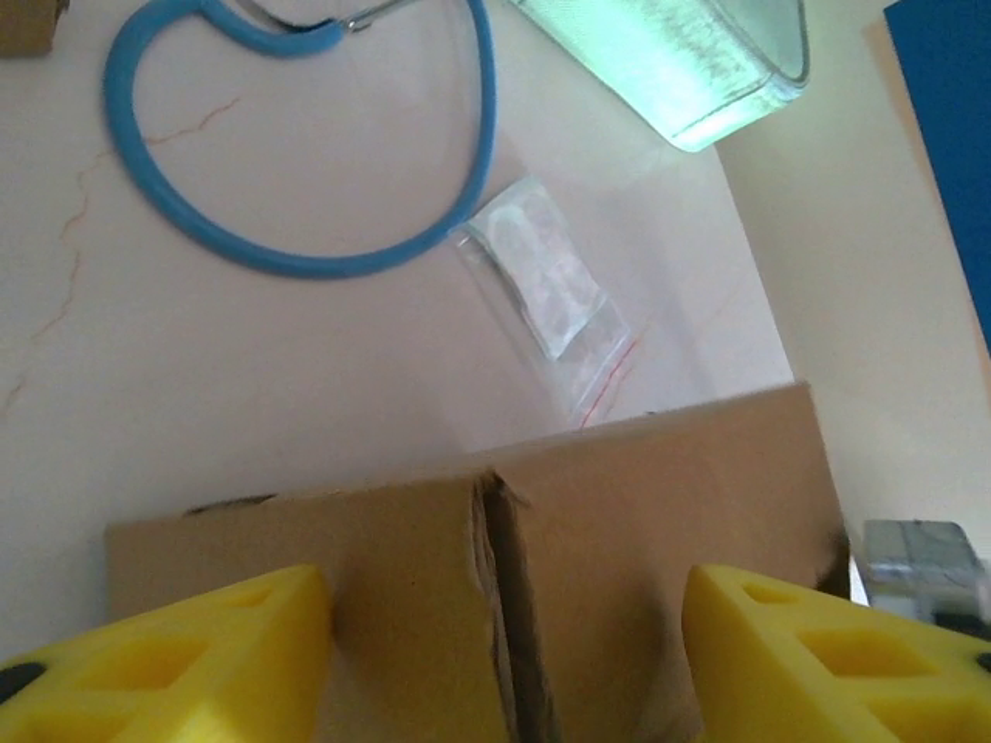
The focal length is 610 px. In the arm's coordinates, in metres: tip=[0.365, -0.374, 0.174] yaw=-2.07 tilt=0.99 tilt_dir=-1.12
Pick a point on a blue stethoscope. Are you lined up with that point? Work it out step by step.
Blue stethoscope: at (315, 265)
Going straight down, the gripper lands at: (506, 597)
Offset right in the picture ≈ 0.023 m, ignoring height (the point only appears left of the landing spot because of the viewpoint)
Offset up in the picture ≈ 0.120 m
Picture right, in the arm's axes = (cos(yaw), sin(yaw)) = (cos(-2.07), sin(-2.07)) = (-0.479, -0.878)
Picture up, in the arm's axes = (-sin(yaw), cos(yaw)) = (0.878, -0.479)
Move = offset right * picture right + offset up * picture up = 0.023 * (-0.479, -0.878) + 0.120 * (0.878, -0.479) = (0.094, -0.078) m
New position = tip + move = (0.365, -0.374) + (0.094, -0.078) = (0.459, -0.452) m
Distance to move = sqrt(0.094^2 + (-0.078)^2) = 0.122 m
Lined up (within 0.02 m)? 0.122 >= 0.02, so no
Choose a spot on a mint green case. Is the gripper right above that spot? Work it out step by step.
Mint green case: at (682, 61)
Going straight down, the gripper lands at: (506, 597)
Offset right in the picture ≈ 0.233 m
Offset up in the picture ≈ 0.315 m
Picture right, in the arm's axes = (cos(yaw), sin(yaw)) = (cos(-2.07), sin(-2.07)) = (-0.479, -0.878)
Picture up, in the arm's axes = (-sin(yaw), cos(yaw)) = (0.878, -0.479)
Move = offset right * picture right + offset up * picture up = 0.233 * (-0.479, -0.878) + 0.315 * (0.878, -0.479) = (0.165, -0.355) m
New position = tip + move = (0.365, -0.374) + (0.165, -0.355) = (0.530, -0.729) m
Distance to move = sqrt(0.165^2 + (-0.355)^2) = 0.391 m
Lined up (within 0.02 m)? 0.391 >= 0.02, so no
